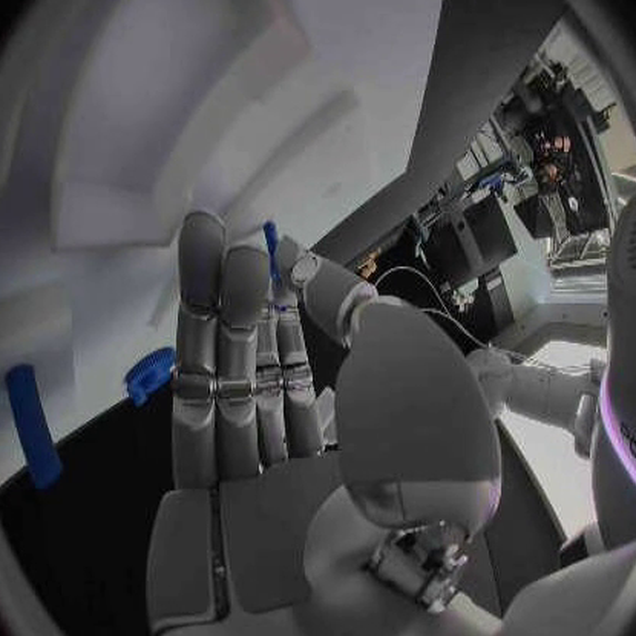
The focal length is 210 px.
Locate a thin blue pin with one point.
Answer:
[273,250]

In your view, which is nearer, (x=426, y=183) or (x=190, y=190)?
(x=190, y=190)

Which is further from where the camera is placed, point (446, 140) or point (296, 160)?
point (446, 140)

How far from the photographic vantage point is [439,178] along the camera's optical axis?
336mm

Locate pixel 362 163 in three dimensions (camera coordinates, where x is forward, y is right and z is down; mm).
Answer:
(141, 33, -96)

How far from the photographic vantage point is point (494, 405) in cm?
31.5

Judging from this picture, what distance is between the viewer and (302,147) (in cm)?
9.1

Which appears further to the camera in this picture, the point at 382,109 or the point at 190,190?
the point at 382,109

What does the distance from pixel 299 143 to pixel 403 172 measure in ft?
0.607

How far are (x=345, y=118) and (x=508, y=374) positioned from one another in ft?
1.514

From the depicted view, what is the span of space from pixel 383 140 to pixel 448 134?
12.3 cm

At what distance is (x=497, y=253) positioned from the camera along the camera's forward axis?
809 mm

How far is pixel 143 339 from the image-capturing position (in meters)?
0.134

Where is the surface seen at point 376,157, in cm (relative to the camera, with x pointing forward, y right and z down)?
(14.3, 4.5, -10.3)

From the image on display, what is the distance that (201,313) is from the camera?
75mm

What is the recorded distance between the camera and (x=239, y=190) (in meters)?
0.090

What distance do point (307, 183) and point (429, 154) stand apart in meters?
0.187

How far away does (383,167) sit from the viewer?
170 mm
